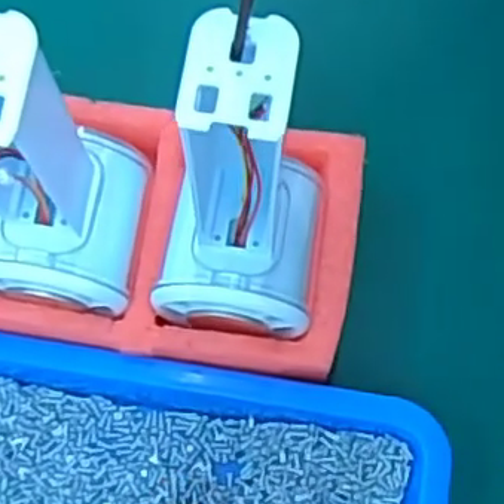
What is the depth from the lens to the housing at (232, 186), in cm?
26.0
